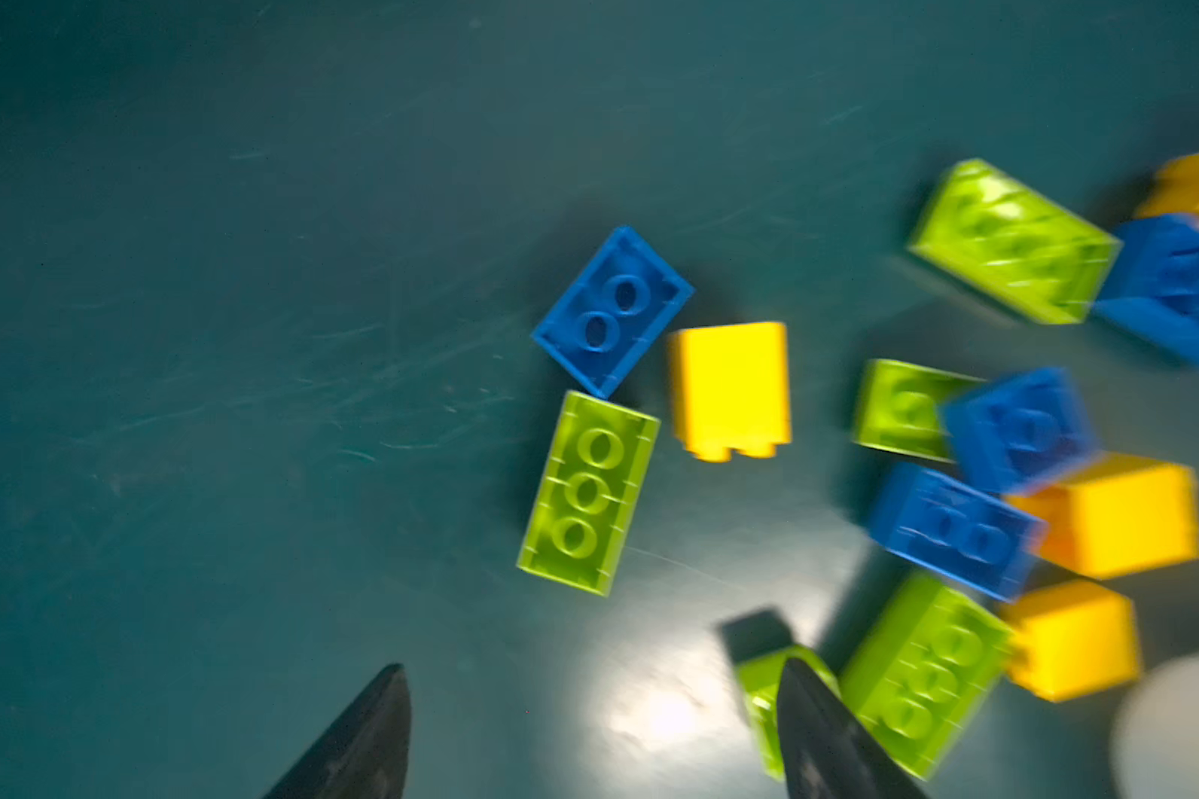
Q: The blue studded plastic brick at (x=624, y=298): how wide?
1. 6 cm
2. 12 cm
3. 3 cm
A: 3
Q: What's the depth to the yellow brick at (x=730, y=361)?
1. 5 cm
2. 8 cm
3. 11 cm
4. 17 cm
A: 4
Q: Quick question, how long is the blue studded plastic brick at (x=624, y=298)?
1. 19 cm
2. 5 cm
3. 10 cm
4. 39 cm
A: 2
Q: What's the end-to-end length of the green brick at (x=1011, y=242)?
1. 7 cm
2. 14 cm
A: 1
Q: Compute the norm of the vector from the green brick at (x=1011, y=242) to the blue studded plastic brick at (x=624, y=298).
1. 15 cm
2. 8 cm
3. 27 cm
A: 1
